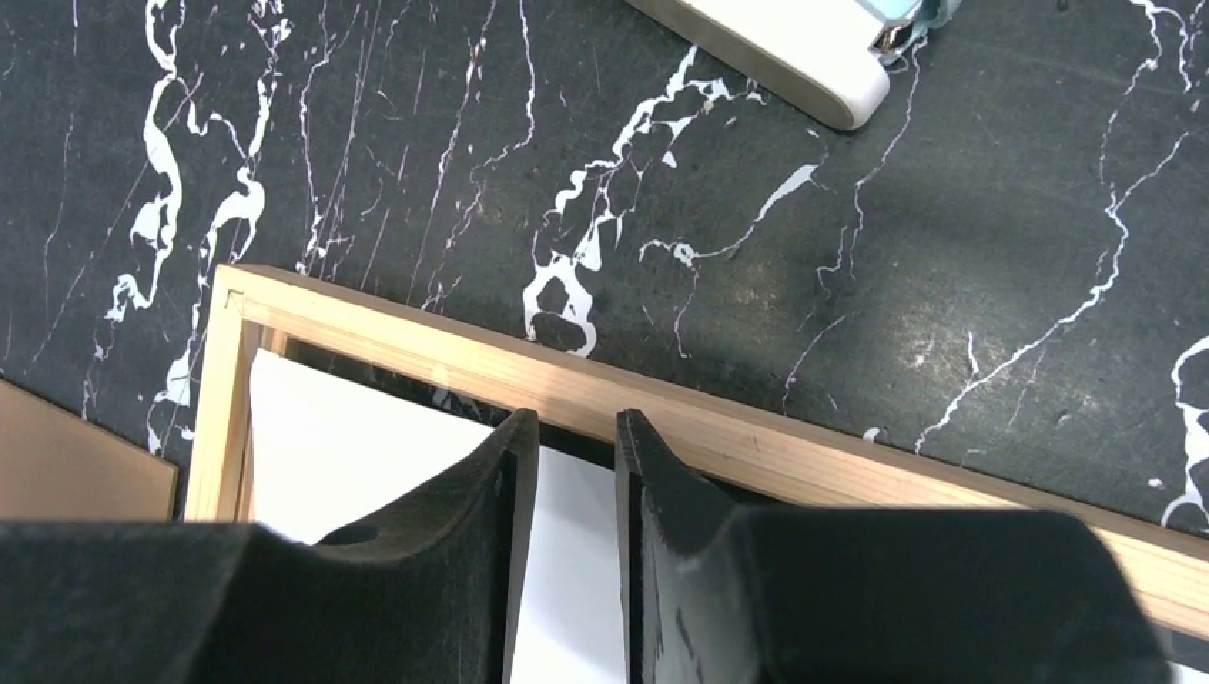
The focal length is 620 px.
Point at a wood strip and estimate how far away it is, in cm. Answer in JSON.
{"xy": [762, 449], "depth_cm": 14.6}
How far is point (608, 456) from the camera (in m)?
0.167
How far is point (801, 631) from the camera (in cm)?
3.3
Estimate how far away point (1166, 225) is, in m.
0.133
